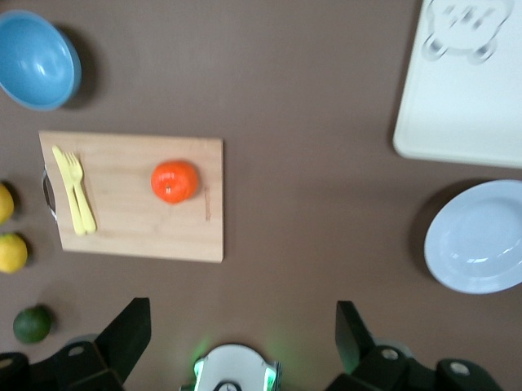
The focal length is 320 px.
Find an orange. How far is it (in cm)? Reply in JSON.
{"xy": [174, 182], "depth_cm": 51.1}
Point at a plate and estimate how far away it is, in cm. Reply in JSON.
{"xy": [474, 238], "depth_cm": 57.6}
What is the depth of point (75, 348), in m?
0.104
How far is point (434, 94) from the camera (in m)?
0.501
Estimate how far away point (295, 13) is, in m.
0.476
